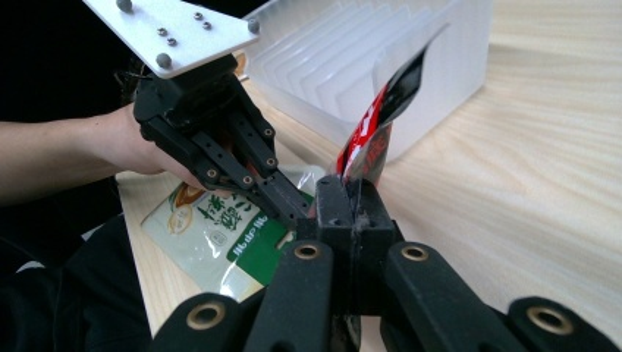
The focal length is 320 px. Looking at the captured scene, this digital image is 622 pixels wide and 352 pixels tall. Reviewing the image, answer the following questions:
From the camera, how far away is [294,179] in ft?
0.86

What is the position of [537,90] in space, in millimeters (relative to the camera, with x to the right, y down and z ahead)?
(173, -65, 241)

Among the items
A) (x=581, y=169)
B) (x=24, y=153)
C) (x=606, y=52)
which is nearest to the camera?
(x=581, y=169)

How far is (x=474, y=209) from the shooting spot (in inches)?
7.68

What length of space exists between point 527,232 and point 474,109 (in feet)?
0.38

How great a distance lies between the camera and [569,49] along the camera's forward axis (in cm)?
25.8

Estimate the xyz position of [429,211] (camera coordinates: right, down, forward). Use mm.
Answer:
(76, 23, 206)

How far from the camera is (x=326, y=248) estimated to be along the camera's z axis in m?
0.07

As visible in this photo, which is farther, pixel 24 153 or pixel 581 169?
pixel 24 153

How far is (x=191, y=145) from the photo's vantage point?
0.650 feet

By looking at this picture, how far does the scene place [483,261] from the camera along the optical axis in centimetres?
17.2

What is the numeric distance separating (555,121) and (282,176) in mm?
190

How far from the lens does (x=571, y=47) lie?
0.26m

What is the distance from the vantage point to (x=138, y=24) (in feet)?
0.53

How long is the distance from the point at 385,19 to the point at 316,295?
31.8 cm

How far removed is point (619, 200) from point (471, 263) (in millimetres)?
83

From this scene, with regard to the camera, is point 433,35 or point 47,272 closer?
point 433,35
